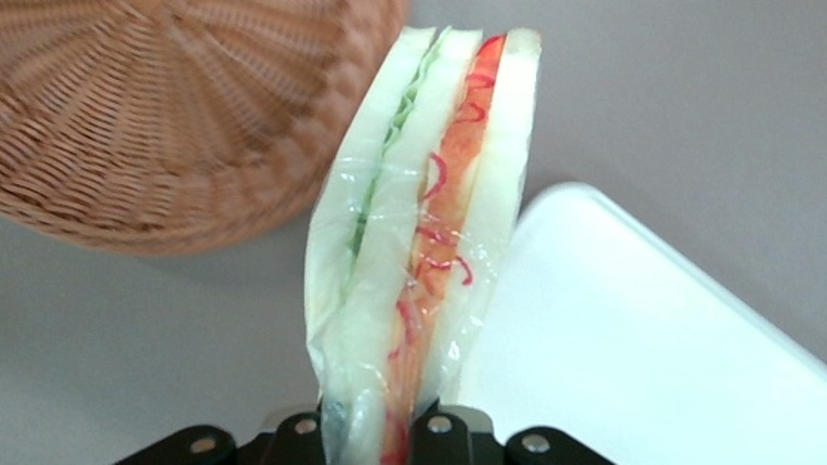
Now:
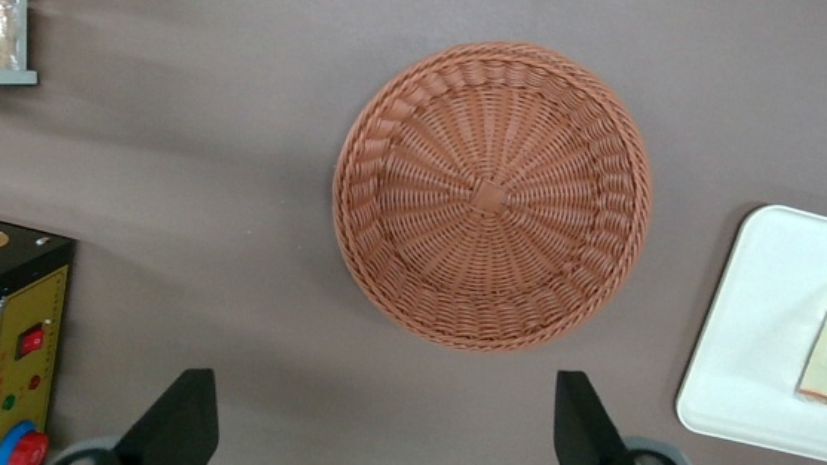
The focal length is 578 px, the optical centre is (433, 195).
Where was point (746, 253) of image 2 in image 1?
[527, 241]
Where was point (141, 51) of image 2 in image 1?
out of view
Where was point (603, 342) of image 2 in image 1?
[281, 294]
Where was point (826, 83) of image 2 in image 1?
[726, 37]
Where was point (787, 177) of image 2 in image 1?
[623, 154]
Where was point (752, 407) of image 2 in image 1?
hidden
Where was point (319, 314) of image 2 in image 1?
out of view
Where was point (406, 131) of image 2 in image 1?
out of view
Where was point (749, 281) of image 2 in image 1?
[517, 282]
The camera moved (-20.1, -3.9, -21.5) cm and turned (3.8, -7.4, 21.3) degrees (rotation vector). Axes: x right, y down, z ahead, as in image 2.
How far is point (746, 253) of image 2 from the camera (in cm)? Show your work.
Match in image 1: (527, 241)
Lens distortion: small
Without the rotation = (527, 241) rotated by (-3.8, 7.4, -21.3) degrees = (623, 228)
Disparity in x = 623 − 746 = -123 px
Pixels from centre = 623 − 433 = 190 px
Depth = (focal length × move right − pixels from centre × move ahead) / disparity = (578 × (-20.1) − 190 × (-21.5)) / (-123) = (-11617.8 − (-4085)) / (-123) = -7532.8 / (-123) = 61.2 cm
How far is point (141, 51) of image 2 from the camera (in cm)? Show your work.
Match in image 1: out of view, so can't triangulate
Depth ≈ 55.3 cm
